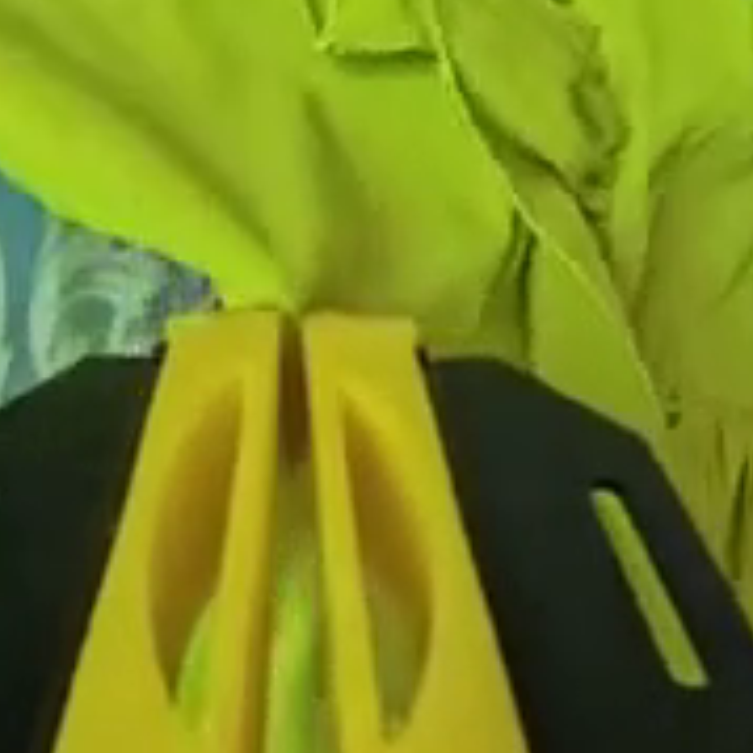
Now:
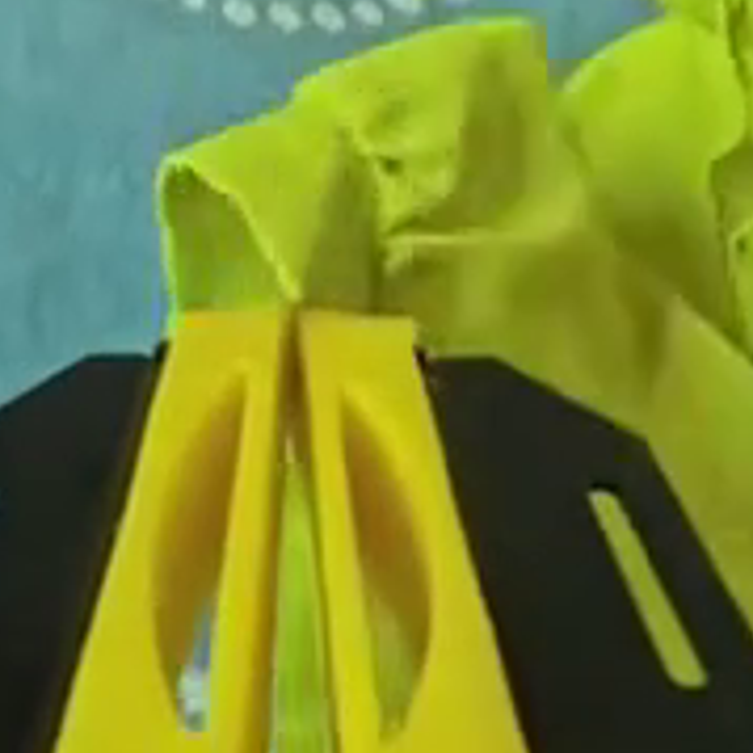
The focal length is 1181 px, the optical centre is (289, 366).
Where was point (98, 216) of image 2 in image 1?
out of view
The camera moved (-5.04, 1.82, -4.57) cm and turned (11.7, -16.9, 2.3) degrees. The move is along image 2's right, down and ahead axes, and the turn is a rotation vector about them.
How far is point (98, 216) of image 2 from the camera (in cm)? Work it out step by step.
Same point in image 1: out of view, so can't triangulate
Estimated depth ≈ 28.9 cm
